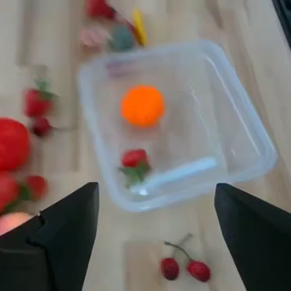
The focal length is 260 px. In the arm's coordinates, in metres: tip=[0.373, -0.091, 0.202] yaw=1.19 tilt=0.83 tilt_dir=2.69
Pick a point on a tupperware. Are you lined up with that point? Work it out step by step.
Tupperware: at (154, 201)
Where the gripper would land, going straight down: (130, 248)
Error right in the picture ≈ 0.017 m
Error up in the picture ≈ 0.032 m
Picture right, in the arm's axes = (cos(yaw), sin(yaw)) = (cos(1.19), sin(1.19)) = (0.372, 0.928)
Picture up, in the arm's axes = (-sin(yaw), cos(yaw)) = (-0.928, 0.372)
Move = error right · picture right + error up · picture up = 0.017 · (0.372, 0.928) + 0.032 · (-0.928, 0.372) = (-0.023, 0.028) m
Goal = tip + move = (0.373, -0.091) + (-0.023, 0.028) = (0.350, -0.063) m
Distance to move = √((-0.023)² + 0.028²) = 0.036 m
Lined up (within 0.02 m)? 0.036 ≥ 0.02, so no
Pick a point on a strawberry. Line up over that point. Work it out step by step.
Strawberry: at (133, 159)
Where the gripper would land, going straight down: (130, 248)
Error right in the picture ≈ 0.001 m
Error up in the picture ≈ 0.087 m
Picture right, in the arm's axes = (cos(yaw), sin(yaw)) = (cos(1.19), sin(1.19)) = (0.372, 0.928)
Picture up, in the arm's axes = (-sin(yaw), cos(yaw)) = (-0.928, 0.372)
Move = error right · picture right + error up · picture up = 0.001 · (0.372, 0.928) + 0.087 · (-0.928, 0.372) = (-0.080, 0.033) m
Goal = tip + move = (0.373, -0.091) + (-0.080, 0.033) = (0.293, -0.058) m
Distance to move = √((-0.080)² + 0.033²) = 0.087 m
Already lined up (within 0.02 m)? 0.087 ≥ 0.02, so no
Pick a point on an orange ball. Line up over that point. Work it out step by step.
Orange ball: at (142, 105)
Where the gripper would land, going straight down: (130, 248)
Error right in the picture ≈ 0.010 m
Error up in the picture ≈ 0.147 m
Picture right, in the arm's axes = (cos(yaw), sin(yaw)) = (cos(1.19), sin(1.19)) = (0.372, 0.928)
Picture up, in the arm's axes = (-sin(yaw), cos(yaw)) = (-0.928, 0.372)
Move = error right · picture right + error up · picture up = 0.010 · (0.372, 0.928) + 0.147 · (-0.928, 0.372) = (-0.133, 0.064) m
Goal = tip + move = (0.373, -0.091) + (-0.133, 0.064) = (0.240, -0.027) m
Distance to move = √((-0.133)² + 0.064²) = 0.148 m
Already lined up (within 0.02 m)? 0.148 ≥ 0.02, so no
